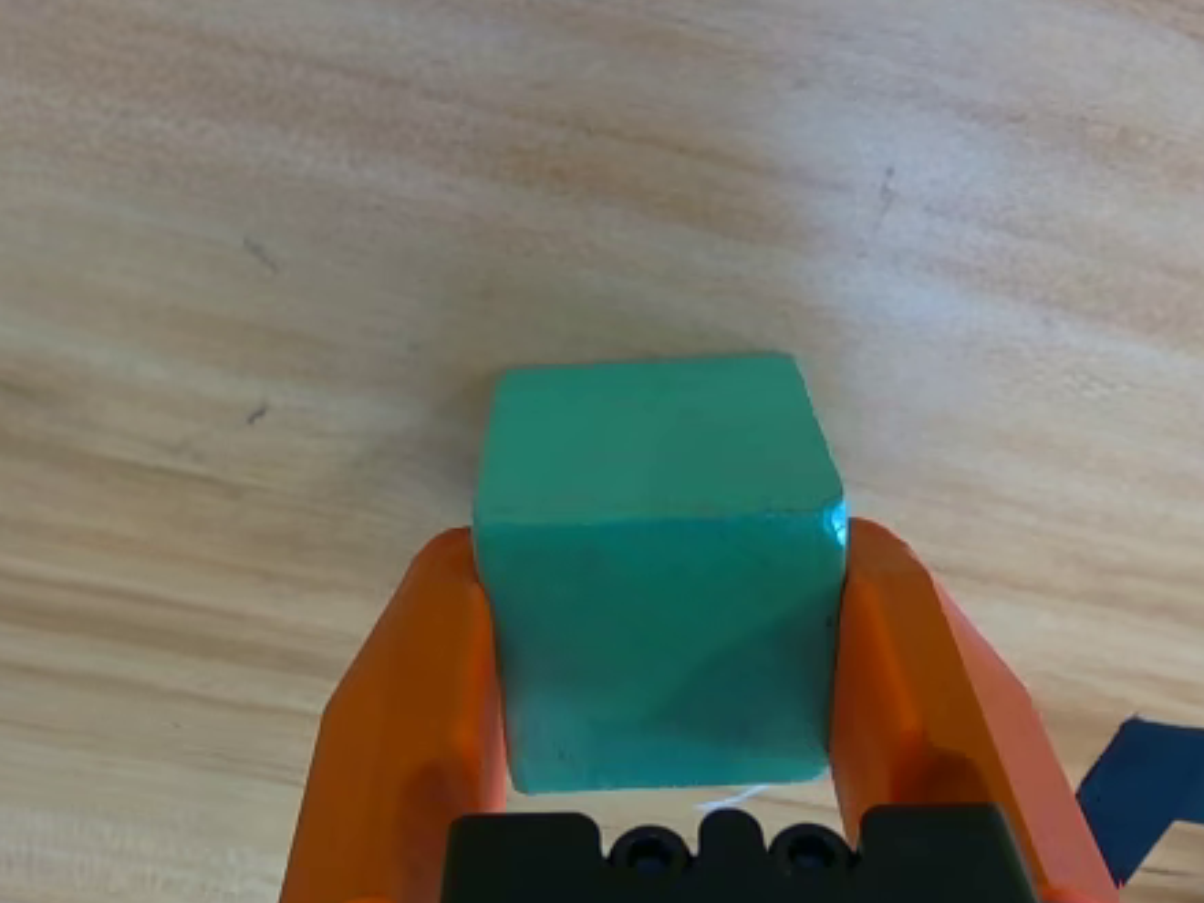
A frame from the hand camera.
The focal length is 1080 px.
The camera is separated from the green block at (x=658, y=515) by 12.1 cm.
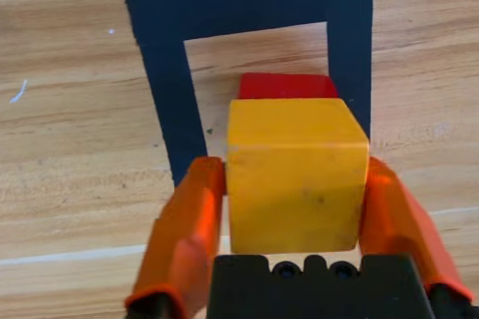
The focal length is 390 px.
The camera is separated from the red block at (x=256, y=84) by 17.2 cm.
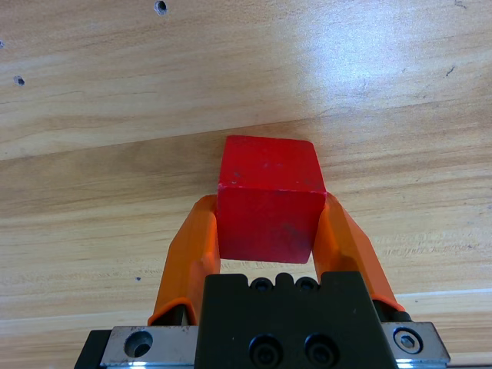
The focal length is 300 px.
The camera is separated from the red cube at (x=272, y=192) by 11.4 cm.
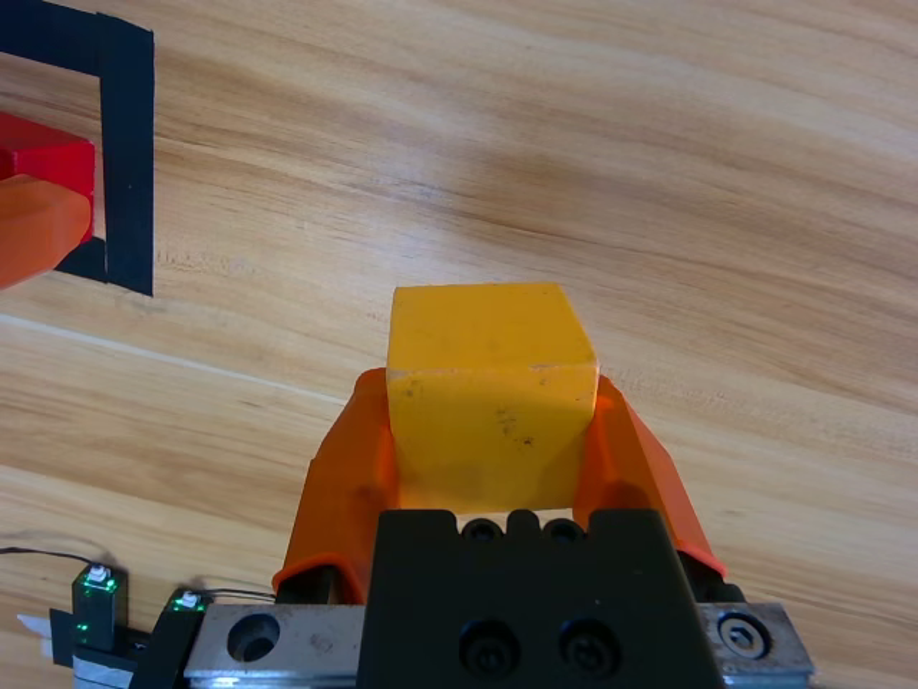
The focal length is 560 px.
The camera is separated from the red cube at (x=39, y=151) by 18.6 cm.
